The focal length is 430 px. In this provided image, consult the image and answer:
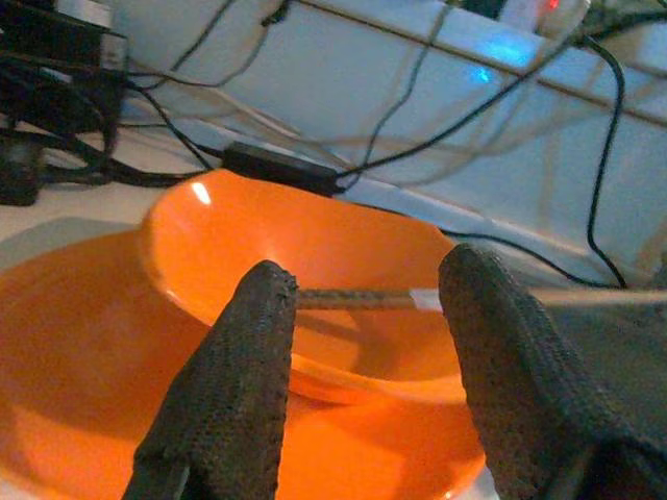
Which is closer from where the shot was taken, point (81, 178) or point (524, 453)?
point (524, 453)

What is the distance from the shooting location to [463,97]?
467mm

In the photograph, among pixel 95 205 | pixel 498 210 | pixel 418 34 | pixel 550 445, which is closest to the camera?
pixel 550 445

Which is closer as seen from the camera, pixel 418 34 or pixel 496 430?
pixel 496 430

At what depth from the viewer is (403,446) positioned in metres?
0.19

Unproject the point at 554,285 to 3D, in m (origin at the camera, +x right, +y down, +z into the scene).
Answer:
(0.252, 0.037, 0.480)

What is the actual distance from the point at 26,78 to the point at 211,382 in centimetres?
48.4

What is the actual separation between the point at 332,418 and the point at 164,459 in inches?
5.89

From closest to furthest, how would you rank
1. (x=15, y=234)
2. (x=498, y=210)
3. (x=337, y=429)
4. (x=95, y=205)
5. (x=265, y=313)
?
(x=265, y=313) → (x=337, y=429) → (x=15, y=234) → (x=95, y=205) → (x=498, y=210)

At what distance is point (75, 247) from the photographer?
9.39 inches

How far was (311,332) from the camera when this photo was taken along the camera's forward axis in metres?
0.24

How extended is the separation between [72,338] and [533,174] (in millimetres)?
487

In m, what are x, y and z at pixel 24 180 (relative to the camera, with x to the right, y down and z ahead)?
(-0.218, -0.051, 0.287)

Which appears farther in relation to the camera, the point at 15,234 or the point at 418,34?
the point at 418,34

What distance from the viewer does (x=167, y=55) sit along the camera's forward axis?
0.49 metres

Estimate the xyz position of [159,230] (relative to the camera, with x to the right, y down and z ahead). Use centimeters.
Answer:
(-7.9, -1.0, 18.6)

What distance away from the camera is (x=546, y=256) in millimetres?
521

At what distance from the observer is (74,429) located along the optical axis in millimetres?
153

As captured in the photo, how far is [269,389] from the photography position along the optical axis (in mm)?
69

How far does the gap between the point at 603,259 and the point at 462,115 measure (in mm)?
236

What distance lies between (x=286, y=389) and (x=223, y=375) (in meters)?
0.02

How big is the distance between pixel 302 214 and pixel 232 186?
0.05 m

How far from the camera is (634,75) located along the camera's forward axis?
0.42m
